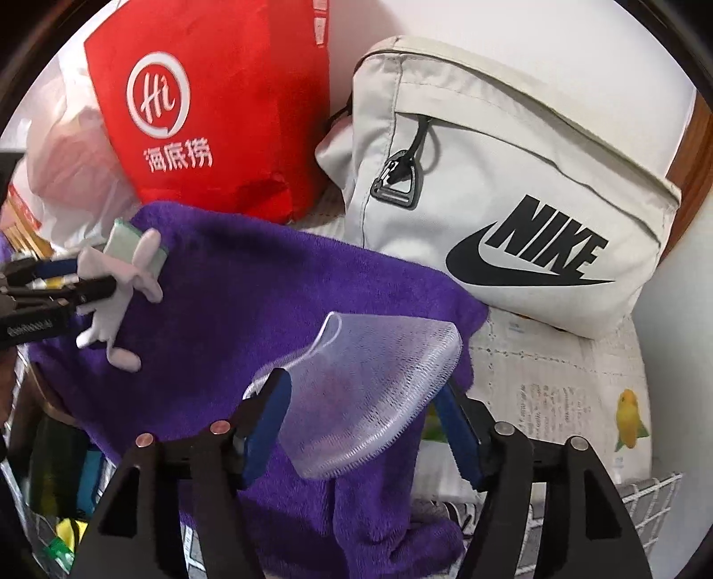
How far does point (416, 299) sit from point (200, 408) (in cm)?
16.6

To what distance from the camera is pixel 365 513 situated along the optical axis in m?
0.108

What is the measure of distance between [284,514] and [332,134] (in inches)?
10.95

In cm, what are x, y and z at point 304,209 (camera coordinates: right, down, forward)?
(-5.4, -8.8, 24.6)

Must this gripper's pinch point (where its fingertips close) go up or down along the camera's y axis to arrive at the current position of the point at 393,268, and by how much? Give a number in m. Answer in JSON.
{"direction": "up", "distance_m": 0.061}

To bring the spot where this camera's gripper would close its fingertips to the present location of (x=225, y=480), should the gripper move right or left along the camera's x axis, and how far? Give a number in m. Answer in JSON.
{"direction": "left", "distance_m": 0.035}

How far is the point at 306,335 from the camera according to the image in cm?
18.7

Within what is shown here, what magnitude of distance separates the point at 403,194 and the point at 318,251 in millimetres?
74

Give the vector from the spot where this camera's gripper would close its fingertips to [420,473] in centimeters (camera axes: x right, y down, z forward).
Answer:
(3.5, 7.0, 1.6)

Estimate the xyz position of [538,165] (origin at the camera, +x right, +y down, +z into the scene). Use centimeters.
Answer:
(11.1, -8.7, 13.1)

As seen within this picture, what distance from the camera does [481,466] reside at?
6.2 cm

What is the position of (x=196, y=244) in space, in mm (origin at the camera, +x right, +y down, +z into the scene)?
(-157, -56, 223)

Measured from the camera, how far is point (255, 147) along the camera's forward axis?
17.3 centimetres

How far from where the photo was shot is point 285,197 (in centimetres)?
21.8

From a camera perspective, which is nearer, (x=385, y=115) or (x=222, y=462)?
(x=222, y=462)

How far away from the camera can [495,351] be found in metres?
0.192

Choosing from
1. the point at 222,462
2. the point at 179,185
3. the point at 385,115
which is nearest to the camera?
the point at 222,462

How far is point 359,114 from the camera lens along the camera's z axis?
6.53 inches

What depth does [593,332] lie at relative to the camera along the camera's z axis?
19.1 cm

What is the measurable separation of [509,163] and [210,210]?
0.258 m

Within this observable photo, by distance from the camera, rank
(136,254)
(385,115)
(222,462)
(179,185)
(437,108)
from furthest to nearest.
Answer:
(179,185)
(136,254)
(385,115)
(437,108)
(222,462)

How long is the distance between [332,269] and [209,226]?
12.6 cm

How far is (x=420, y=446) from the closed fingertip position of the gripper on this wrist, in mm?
70

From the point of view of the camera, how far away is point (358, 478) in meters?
0.127

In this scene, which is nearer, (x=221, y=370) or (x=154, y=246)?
(x=221, y=370)
